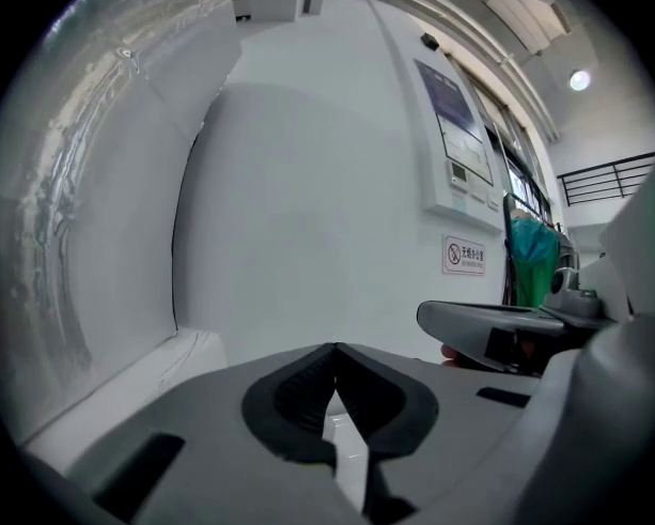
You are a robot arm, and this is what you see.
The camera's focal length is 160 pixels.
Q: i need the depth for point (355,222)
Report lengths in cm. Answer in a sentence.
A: The distance from the camera to point (355,222) is 34.8 centimetres.
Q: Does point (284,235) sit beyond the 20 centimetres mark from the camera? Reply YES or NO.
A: YES.
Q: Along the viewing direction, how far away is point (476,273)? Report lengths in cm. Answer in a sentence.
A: The depth of point (476,273) is 43.7 centimetres.
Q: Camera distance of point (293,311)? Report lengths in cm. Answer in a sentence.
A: Looking through the camera, point (293,311) is about 31.4 centimetres away.
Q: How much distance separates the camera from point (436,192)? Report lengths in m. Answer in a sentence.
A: From where the picture was taken, point (436,192) is about 0.356 metres away.
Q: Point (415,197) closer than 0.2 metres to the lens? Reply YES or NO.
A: NO.
